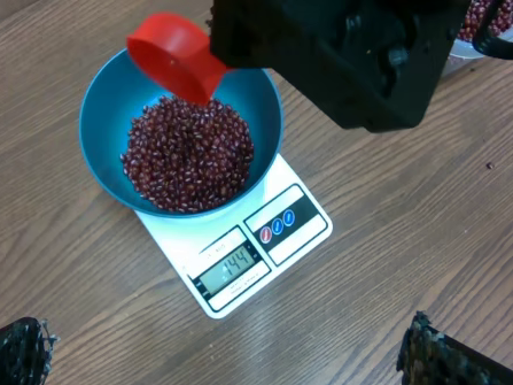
1. Tool tip moves 50 centimetres along its heading. Still short of the white scale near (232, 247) afterwards?
No.
2. The red scoop relative to the end effector axis, up/down, as seen from the wrist camera, in centimeters?
Up: 6.4 centimetres.
3. Where does the blue bowl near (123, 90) lie vertically with respect to the gripper's line of approach, according to the wrist camera, in centimeters?
Up: 1.9 centimetres.
